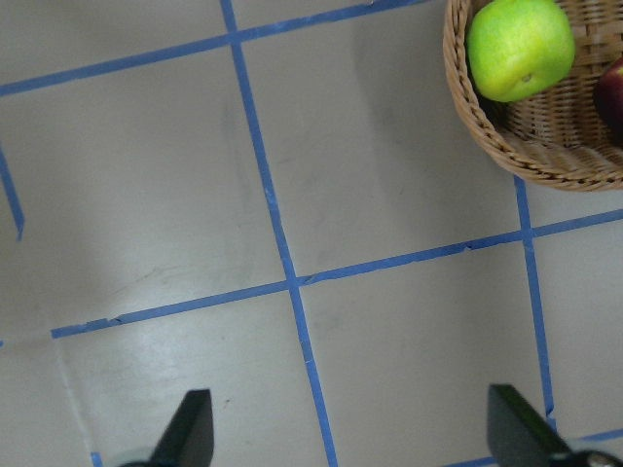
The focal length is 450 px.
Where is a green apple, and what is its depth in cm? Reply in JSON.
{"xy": [518, 47], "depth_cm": 34.4}
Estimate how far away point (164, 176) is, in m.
0.426
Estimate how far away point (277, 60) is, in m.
0.410
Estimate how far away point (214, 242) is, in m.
0.437
